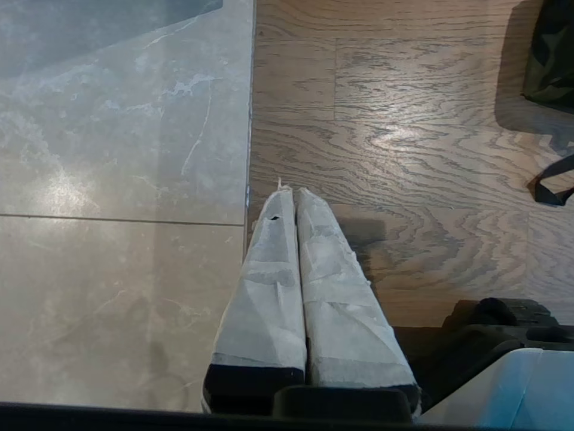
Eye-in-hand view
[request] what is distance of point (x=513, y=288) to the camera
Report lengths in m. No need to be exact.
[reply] 0.62 m.
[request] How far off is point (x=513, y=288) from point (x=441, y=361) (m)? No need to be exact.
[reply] 0.27 m.
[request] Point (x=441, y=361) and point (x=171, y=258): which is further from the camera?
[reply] Point (x=171, y=258).
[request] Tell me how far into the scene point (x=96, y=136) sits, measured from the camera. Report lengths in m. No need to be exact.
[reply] 0.59 m.
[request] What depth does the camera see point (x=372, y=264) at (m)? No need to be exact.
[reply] 0.61 m.
